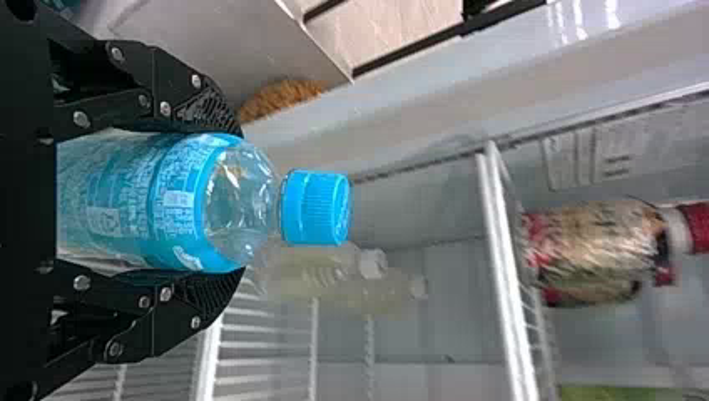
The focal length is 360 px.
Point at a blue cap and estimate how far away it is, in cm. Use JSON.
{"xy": [316, 203], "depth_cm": 14.7}
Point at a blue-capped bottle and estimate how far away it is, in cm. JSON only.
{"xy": [178, 201], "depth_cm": 13.2}
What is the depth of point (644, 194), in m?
0.42
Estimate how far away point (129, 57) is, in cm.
11.6
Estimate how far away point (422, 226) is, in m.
0.54
